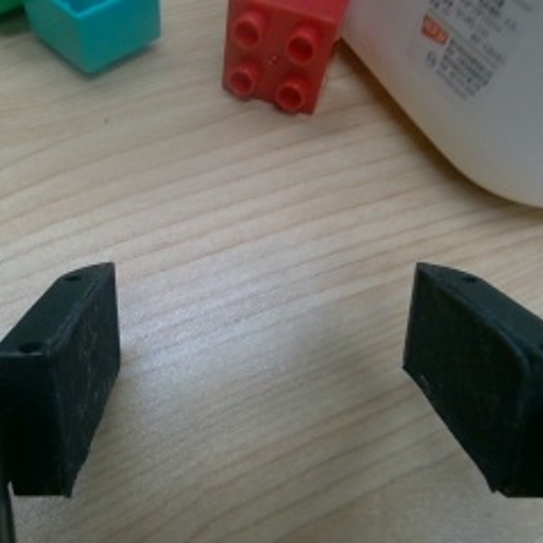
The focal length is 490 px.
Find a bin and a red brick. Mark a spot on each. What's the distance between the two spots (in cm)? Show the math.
Bin: at (528, 91), depth: about 10.8 cm
Red brick: at (283, 53), depth: about 14.2 cm
Gap in the image plane: about 5.5 cm
Depth gap = 14.2 - 10.8 = 3.4 cm
Distance = sqrt(gap in the image plane^2 + depth gap^2) = sqrt(5.5^2 + 3.4^2) = 6.5 cm
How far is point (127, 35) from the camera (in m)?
0.156
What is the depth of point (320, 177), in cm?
14.4
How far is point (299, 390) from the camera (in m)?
0.109
